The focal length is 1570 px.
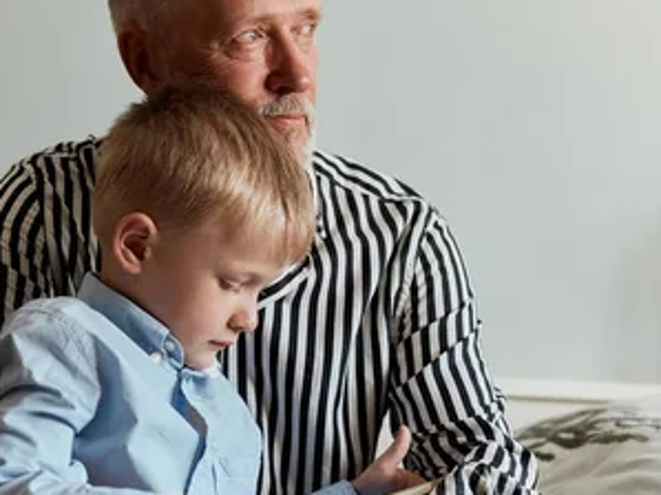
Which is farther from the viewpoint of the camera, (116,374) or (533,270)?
(533,270)

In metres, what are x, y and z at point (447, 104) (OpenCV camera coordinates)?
(0.19, -0.24, 2.61)

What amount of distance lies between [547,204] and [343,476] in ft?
3.80

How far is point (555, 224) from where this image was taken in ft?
8.57

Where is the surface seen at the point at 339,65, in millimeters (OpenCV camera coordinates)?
(15, -300, 2600)

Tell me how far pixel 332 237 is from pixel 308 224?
0.82 feet

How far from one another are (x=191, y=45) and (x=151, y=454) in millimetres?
495

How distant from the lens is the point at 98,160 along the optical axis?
1492mm

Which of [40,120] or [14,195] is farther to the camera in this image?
[40,120]

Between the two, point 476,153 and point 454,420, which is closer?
point 454,420

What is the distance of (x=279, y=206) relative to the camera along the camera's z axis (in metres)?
1.30

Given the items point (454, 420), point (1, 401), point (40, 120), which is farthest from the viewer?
point (40, 120)

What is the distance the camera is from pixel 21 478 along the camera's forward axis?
1.15 metres

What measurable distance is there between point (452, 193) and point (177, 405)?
4.37ft

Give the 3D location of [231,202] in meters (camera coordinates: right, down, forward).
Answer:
(-0.08, -0.04, 1.27)

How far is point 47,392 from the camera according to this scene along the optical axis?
1225 mm

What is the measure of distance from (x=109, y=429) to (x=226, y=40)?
1.56 ft

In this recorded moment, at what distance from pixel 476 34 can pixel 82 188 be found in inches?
47.8

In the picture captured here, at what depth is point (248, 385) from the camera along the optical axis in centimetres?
154

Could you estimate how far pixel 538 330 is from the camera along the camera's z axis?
260 cm

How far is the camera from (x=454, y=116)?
261 cm

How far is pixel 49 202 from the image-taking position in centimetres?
155

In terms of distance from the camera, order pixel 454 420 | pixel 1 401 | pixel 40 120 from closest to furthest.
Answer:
pixel 1 401 < pixel 454 420 < pixel 40 120
